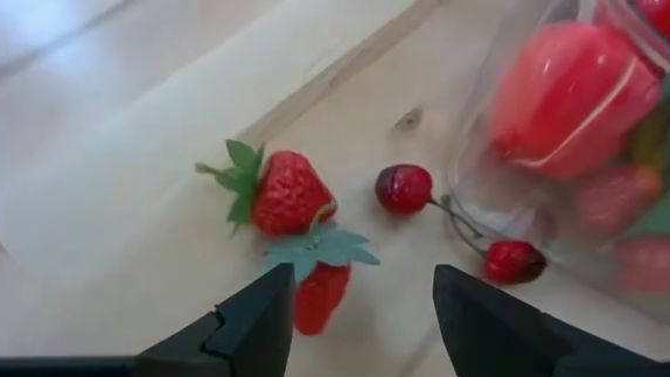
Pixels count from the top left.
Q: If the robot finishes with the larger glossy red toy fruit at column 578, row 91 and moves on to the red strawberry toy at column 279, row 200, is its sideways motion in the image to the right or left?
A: left
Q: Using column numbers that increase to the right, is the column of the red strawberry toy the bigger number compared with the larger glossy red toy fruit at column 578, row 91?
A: no
